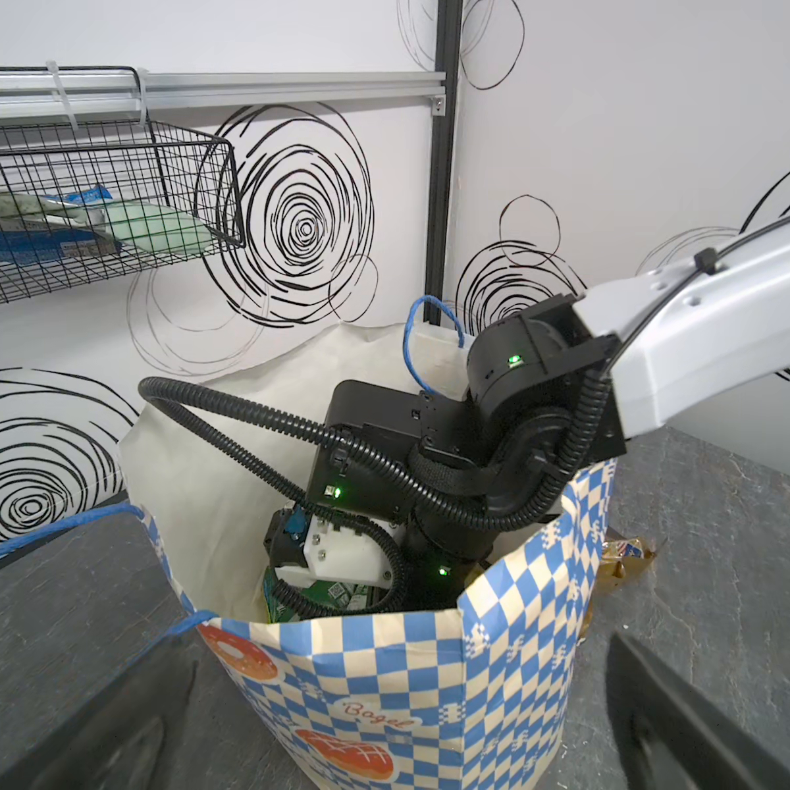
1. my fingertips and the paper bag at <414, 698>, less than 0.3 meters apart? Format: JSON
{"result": true}
